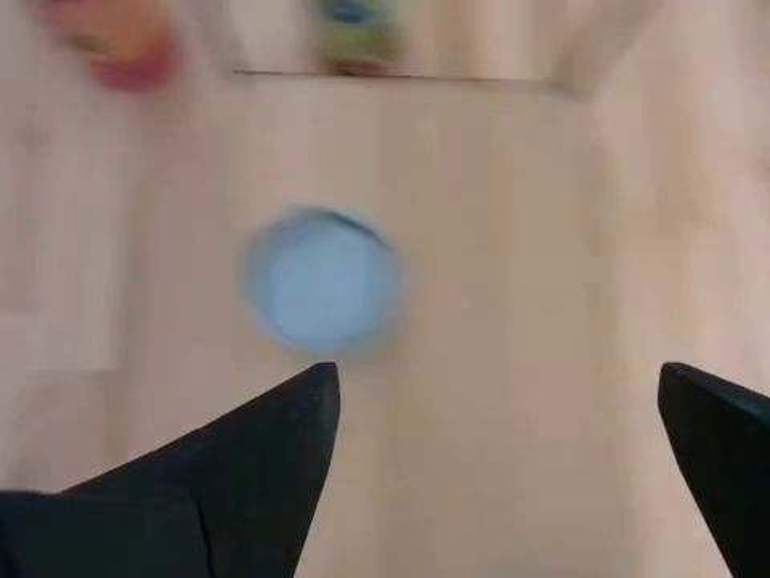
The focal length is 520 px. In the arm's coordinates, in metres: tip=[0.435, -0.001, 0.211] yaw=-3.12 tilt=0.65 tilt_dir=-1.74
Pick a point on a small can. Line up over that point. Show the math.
Small can: at (117, 31)
Going straight down, the gripper lands at: (426, 417)
Offset right in the picture ≈ -0.179 m
Offset up in the picture ≈ 0.202 m
Picture right, in the arm's axes = (cos(yaw), sin(yaw)) = (cos(-3.12), sin(-3.12)) = (-1.000, -0.022)
Picture up, in the arm's axes = (-sin(yaw), cos(yaw)) = (0.022, -1.000)
Move = offset right * picture right + offset up * picture up = -0.179 * (-1.000, -0.022) + 0.202 * (0.022, -1.000) = (0.183, -0.198) m
New position = tip + move = (0.435, -0.001) + (0.183, -0.198) = (0.618, -0.199) m
Length of the move = sqrt(0.183^2 + (-0.198)^2) = 0.270 m
Already lined up (within 0.02 m)? 0.270 >= 0.02, so no
